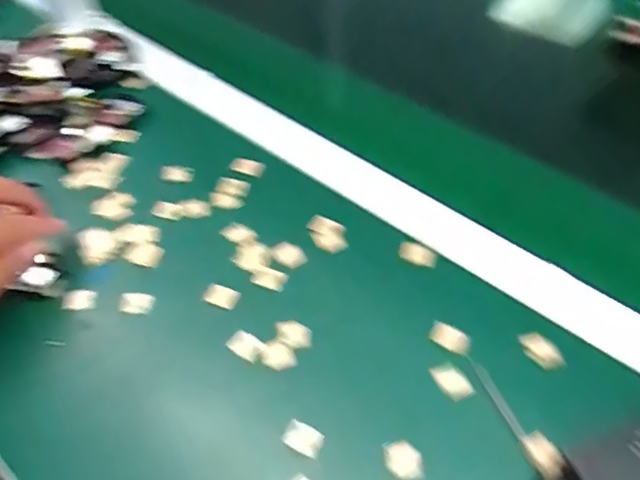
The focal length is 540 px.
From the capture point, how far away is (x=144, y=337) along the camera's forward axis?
1.255 ft

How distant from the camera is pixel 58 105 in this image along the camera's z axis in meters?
0.507

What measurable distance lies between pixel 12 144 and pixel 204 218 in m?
0.201

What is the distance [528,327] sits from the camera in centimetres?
36.8

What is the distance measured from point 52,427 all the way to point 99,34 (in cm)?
39.4

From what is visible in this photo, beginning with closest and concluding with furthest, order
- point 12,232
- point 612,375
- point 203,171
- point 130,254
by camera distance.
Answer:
point 612,375, point 12,232, point 130,254, point 203,171

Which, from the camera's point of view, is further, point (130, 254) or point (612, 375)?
point (130, 254)

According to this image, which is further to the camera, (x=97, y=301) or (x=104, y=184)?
(x=104, y=184)

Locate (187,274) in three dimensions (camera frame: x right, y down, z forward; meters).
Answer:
(-0.099, 0.026, 0.405)

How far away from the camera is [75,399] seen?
0.368m

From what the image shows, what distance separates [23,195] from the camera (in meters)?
0.402

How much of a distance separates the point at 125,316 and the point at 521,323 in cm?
27.9

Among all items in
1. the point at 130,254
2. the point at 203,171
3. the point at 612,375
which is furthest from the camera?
the point at 203,171

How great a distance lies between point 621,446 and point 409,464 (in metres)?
0.120

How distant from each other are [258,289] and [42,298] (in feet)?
0.525

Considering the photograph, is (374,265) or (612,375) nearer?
(612,375)

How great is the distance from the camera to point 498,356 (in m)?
0.357

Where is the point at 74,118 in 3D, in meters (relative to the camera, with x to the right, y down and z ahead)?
(-0.229, -0.113, 0.504)

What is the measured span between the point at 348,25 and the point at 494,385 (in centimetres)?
87.0

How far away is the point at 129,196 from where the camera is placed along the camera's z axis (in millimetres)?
457

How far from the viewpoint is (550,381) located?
34.1 cm

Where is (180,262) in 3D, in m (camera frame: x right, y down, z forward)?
(-0.107, 0.017, 0.414)

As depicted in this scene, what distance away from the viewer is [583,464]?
0.304 m
